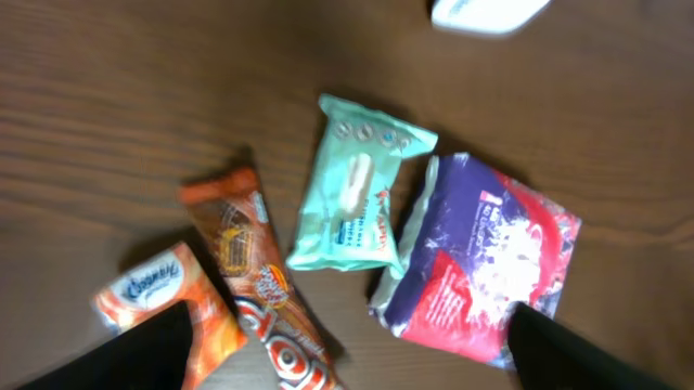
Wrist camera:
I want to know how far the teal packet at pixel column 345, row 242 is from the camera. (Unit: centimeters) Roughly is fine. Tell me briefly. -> Approximately 23 cm.
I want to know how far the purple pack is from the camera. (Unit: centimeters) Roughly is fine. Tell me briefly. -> Approximately 23 cm.
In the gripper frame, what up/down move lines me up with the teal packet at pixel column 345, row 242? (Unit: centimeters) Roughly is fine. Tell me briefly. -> Shift 5 cm down.
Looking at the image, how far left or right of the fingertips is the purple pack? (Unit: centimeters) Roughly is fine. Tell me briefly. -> It comes to 9 cm right.
